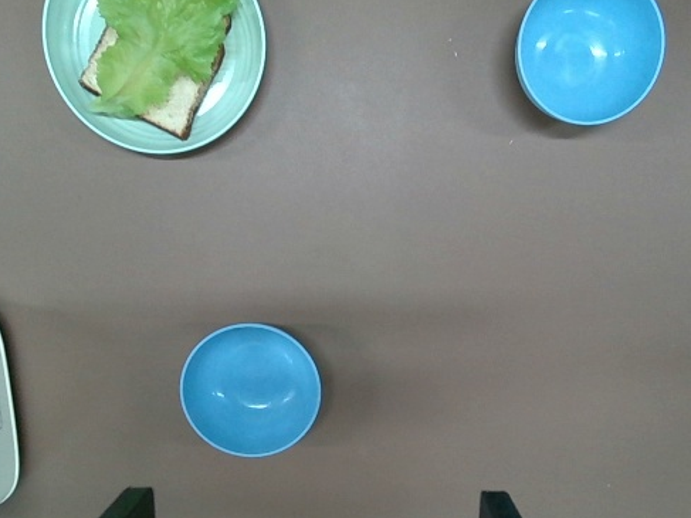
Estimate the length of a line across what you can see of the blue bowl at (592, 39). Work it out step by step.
Actual span ≈ 13.0 cm
Edges: (522, 22), (659, 68)
Apparent span = sqrt((659 - 522)^2 + (68 - 22)^2) = 145 px
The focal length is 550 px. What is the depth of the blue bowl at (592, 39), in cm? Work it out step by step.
Depth = focal length * actual span / apparent span = 550 * 13.0 / 145 = 49.3 cm
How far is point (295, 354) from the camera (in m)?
0.555
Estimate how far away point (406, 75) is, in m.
0.527
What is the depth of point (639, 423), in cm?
60.4
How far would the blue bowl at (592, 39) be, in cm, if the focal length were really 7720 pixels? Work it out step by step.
Depth = focal length * actual span / apparent span = 7720 * 13.0 / 145 = 692.1 cm
